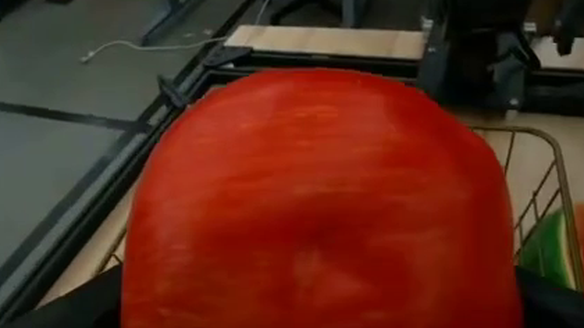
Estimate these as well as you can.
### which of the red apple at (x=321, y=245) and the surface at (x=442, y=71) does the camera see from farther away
The surface at (x=442, y=71) is deeper.

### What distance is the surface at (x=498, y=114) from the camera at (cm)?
The surface at (x=498, y=114) sits about 55.4 centimeters away.

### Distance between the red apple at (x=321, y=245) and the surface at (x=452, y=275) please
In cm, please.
1.9 centimeters

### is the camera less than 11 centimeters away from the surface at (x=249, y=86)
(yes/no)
yes

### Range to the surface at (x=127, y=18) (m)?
Close to 3.059 meters.

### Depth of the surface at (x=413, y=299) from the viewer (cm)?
Roughly 6.2 centimeters from the viewpoint.

